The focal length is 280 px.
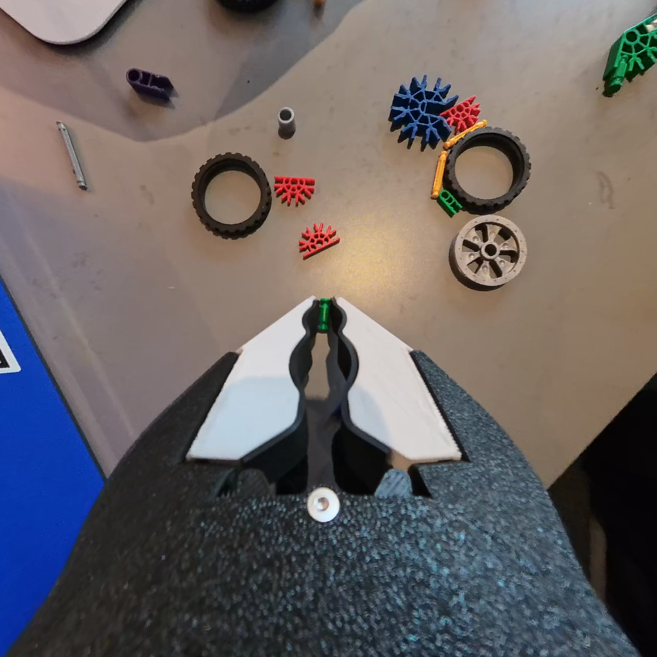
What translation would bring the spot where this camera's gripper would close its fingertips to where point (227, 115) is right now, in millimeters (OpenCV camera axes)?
(-59, -108, 9)

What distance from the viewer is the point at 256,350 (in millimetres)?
95

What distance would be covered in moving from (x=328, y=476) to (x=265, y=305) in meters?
0.101

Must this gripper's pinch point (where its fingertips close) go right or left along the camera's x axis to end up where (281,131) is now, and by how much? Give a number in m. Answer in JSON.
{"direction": "left", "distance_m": 0.027}

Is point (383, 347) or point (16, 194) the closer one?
point (383, 347)

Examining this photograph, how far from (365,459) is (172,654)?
4.7cm

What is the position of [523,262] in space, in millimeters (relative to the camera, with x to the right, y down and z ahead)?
(104, -35, 147)

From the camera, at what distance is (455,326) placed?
15.3 cm

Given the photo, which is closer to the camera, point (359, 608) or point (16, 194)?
point (359, 608)

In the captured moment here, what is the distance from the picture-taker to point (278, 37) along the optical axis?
0.162 m

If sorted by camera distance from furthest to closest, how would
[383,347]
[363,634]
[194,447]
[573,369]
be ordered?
1. [573,369]
2. [383,347]
3. [194,447]
4. [363,634]

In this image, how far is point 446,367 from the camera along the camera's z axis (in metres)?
0.152

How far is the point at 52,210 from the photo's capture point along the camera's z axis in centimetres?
16.0

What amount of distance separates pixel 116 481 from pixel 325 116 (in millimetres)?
190

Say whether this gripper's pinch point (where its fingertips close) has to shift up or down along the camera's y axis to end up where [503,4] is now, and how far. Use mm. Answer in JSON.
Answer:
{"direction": "up", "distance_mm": 172}

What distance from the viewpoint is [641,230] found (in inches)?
6.00

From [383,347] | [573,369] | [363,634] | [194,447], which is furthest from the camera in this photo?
[573,369]

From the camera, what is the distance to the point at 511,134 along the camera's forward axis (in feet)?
0.490

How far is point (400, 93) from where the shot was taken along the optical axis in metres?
0.155

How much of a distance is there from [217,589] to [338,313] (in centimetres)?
9.5

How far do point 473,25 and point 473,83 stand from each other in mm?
34

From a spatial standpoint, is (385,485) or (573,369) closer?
(385,485)

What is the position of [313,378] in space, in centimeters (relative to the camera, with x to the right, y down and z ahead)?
(-0.8, 2.8, 15.3)

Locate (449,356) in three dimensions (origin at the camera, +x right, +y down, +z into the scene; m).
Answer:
(0.067, 0.015, 0.152)

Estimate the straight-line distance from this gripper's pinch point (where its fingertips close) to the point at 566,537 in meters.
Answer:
0.122

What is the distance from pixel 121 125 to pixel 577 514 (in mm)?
389

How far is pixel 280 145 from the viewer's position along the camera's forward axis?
15.9cm
